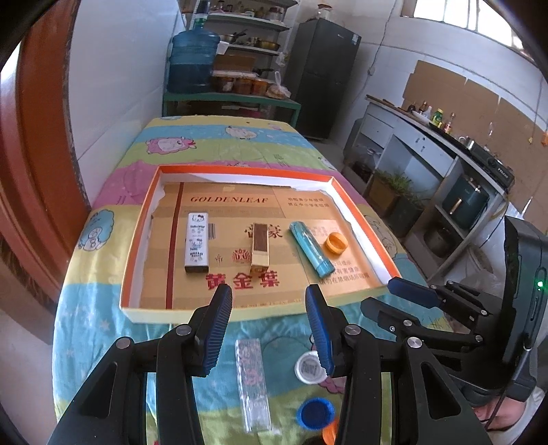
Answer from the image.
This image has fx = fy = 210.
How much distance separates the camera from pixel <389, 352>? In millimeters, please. 66mm
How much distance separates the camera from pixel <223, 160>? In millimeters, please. 390mm
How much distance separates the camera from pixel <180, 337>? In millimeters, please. 71mm
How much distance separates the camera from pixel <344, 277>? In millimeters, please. 245mm
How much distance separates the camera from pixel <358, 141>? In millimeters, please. 1503mm
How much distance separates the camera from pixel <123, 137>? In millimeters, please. 355mm
